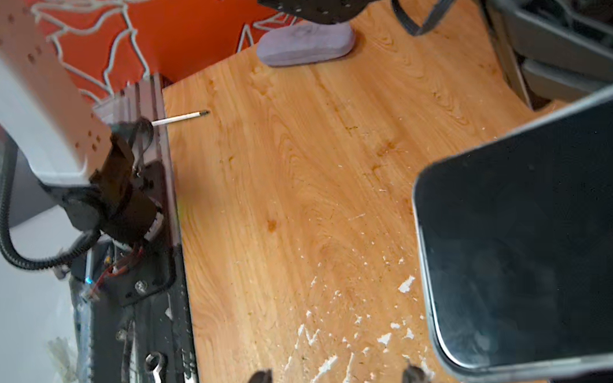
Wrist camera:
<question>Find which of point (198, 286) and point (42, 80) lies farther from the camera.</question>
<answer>Point (198, 286)</answer>
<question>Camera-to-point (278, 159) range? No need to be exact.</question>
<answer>21 inches</answer>
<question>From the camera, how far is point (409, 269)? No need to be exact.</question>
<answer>16 inches</answer>
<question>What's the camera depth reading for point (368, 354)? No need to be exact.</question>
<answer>15 inches</answer>
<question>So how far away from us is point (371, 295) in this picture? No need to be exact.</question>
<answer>16 inches</answer>
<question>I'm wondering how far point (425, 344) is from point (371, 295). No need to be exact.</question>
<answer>3 inches</answer>
